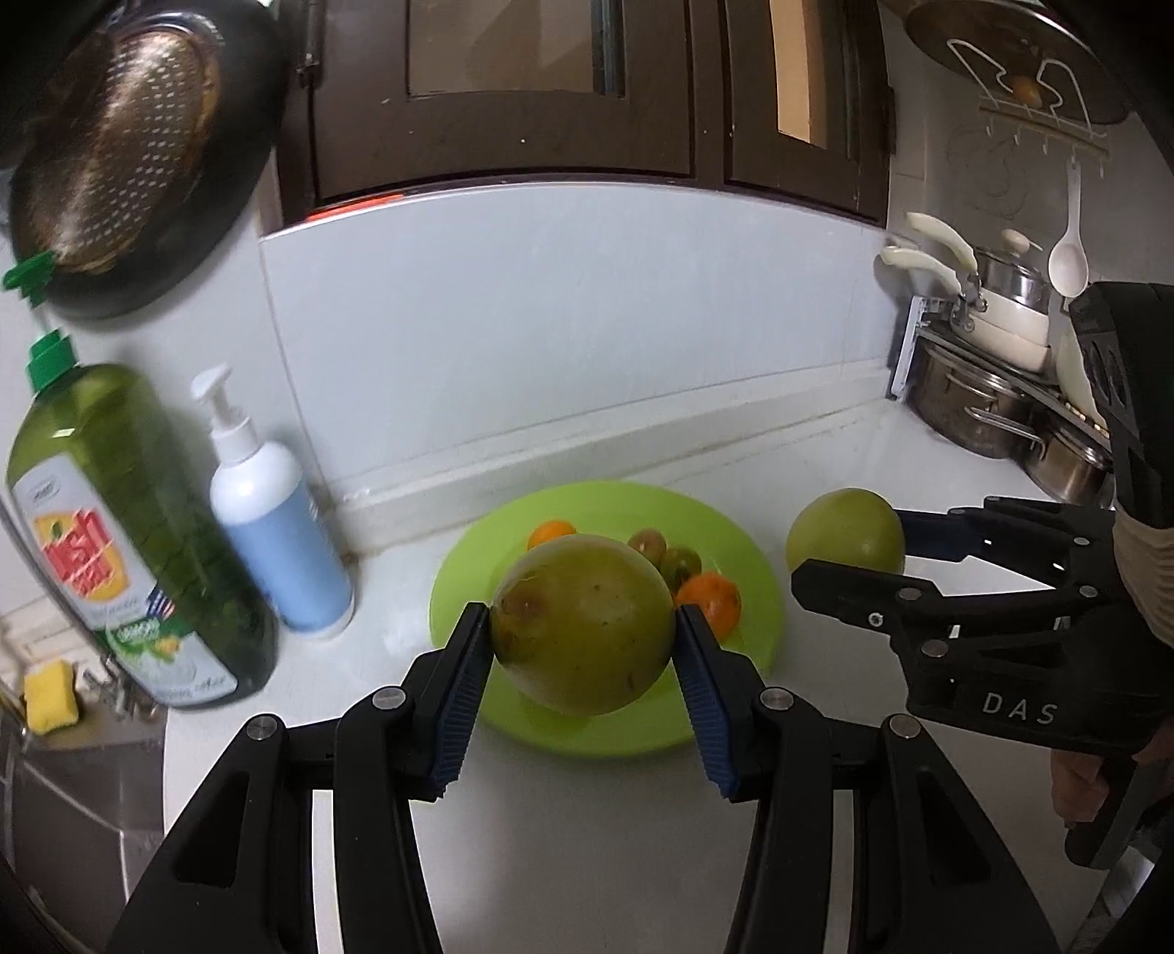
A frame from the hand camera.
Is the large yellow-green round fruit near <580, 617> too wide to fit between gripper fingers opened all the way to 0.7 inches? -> yes
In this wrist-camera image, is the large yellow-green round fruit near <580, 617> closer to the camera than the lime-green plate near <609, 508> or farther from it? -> closer
